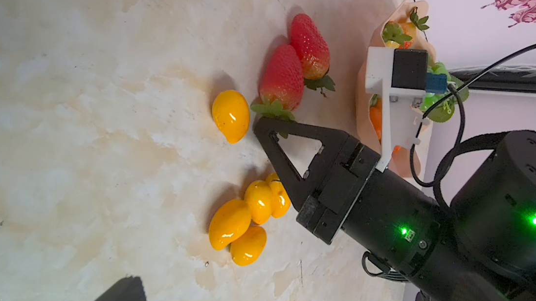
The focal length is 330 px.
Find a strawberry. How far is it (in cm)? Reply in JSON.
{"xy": [306, 36], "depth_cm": 30.0}
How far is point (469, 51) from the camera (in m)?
0.856
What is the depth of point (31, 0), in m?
0.149
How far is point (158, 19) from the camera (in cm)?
20.1
